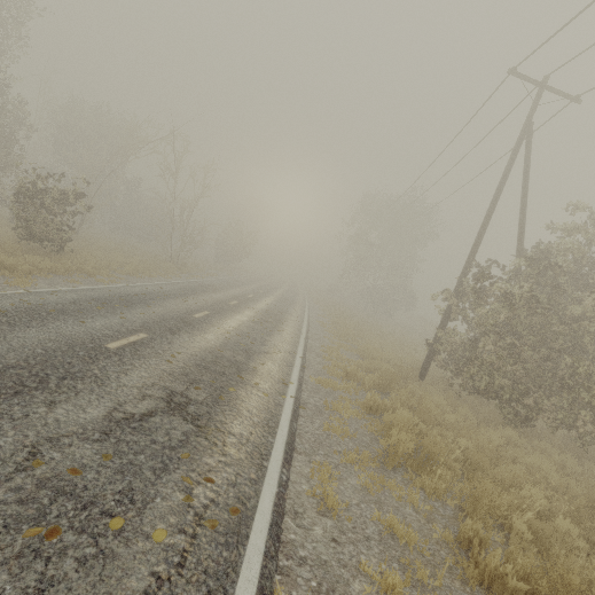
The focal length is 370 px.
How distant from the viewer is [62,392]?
192 inches

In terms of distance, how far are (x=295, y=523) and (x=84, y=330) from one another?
5724 mm

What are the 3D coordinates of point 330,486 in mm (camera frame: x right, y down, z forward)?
(459, 2691, 5308)

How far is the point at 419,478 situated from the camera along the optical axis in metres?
6.37

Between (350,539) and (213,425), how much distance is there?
2347mm

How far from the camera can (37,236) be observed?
46.7ft

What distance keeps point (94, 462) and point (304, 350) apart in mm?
9493

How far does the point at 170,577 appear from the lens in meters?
2.93

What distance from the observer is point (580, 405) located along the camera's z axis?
1027cm

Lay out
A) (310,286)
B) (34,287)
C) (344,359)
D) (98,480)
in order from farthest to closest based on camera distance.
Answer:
(310,286)
(344,359)
(34,287)
(98,480)

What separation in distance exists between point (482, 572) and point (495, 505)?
145 cm

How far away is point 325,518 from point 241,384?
3405mm

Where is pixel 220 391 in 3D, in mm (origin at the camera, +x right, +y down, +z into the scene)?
(-1435, 1731, 6774)

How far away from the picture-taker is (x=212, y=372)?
7580 millimetres

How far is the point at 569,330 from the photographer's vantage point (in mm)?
10836

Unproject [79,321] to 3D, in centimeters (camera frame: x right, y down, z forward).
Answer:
(-475, 52, 786)

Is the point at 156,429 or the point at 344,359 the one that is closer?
the point at 156,429

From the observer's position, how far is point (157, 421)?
5.02 m

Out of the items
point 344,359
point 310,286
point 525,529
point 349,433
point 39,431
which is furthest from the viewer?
point 310,286

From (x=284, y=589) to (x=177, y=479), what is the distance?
1523 mm

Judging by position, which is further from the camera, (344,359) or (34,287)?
(344,359)

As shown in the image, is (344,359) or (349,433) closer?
(349,433)
